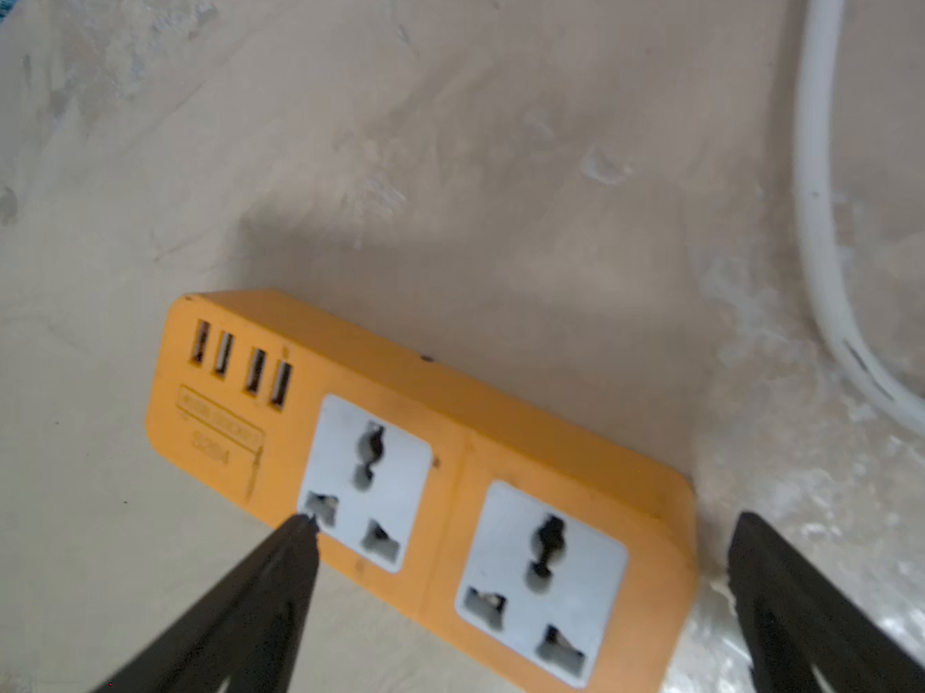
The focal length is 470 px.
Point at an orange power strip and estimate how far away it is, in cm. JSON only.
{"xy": [499, 446], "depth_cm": 11.3}
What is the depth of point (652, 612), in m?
0.10
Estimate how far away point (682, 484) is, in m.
0.12
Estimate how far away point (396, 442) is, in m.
0.12
